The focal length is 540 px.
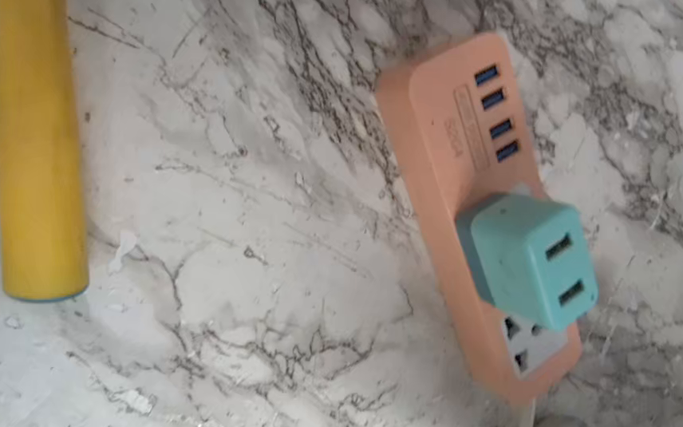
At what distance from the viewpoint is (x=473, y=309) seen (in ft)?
0.782

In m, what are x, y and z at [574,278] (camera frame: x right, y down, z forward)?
(0.086, 0.023, 0.192)

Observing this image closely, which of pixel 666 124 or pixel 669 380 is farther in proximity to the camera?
pixel 669 380

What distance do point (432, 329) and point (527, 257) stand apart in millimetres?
91

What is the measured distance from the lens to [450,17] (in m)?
0.245

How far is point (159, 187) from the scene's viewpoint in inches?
8.25

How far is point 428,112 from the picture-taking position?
0.213m

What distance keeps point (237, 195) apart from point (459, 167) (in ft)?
0.302

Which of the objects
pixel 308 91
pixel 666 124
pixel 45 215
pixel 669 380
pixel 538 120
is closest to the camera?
pixel 45 215

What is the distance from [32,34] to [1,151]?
3.4 centimetres

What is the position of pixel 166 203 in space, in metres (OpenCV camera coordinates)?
(-0.067, -0.003, 0.211)

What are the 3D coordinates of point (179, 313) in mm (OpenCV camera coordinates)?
(-65, 39, 219)

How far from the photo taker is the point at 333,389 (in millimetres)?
250

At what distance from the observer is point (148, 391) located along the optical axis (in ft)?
0.718

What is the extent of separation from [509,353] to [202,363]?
13.7cm

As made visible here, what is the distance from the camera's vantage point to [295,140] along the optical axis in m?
0.227

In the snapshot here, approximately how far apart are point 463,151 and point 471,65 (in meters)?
0.032

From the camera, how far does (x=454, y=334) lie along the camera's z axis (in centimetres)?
27.0

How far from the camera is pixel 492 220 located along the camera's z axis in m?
0.204

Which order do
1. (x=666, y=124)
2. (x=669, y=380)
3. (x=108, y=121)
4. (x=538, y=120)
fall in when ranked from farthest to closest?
(x=669, y=380) > (x=666, y=124) > (x=538, y=120) > (x=108, y=121)

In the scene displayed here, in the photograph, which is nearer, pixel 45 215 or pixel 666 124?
pixel 45 215

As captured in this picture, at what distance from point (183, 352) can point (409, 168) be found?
120 mm

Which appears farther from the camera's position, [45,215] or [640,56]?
[640,56]
